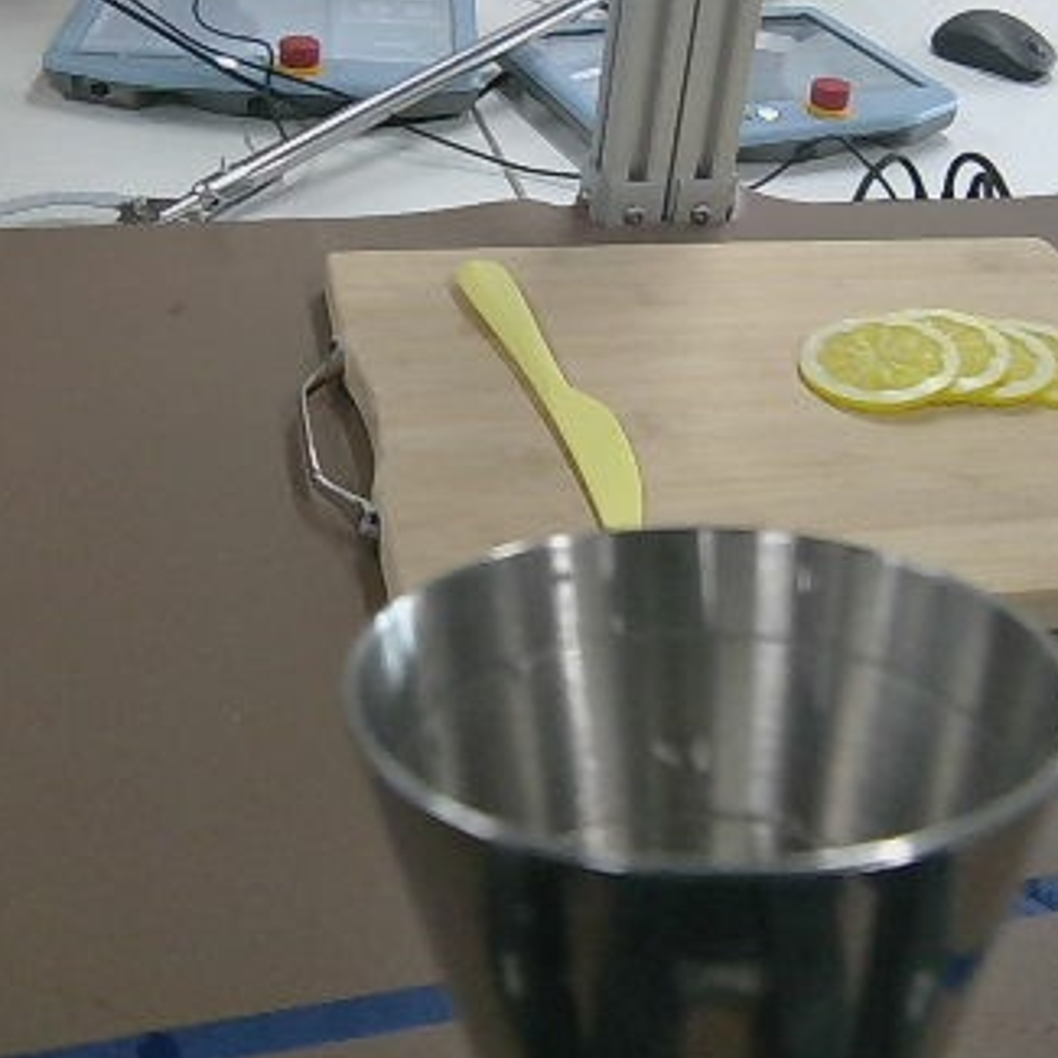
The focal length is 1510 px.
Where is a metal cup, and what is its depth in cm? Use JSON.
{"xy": [711, 782], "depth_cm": 14.4}
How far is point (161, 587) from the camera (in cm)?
45.2
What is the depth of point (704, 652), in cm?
14.5
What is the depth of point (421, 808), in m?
0.102
